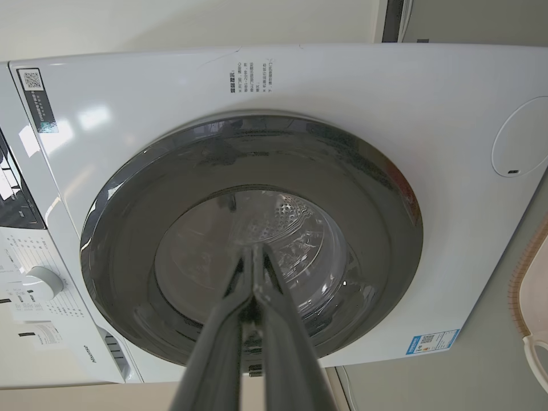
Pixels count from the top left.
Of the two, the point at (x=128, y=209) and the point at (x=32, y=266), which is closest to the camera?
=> The point at (x=128, y=209)
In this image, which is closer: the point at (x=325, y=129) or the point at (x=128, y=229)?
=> The point at (x=325, y=129)
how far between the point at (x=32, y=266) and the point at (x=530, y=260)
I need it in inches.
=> 24.8 inches
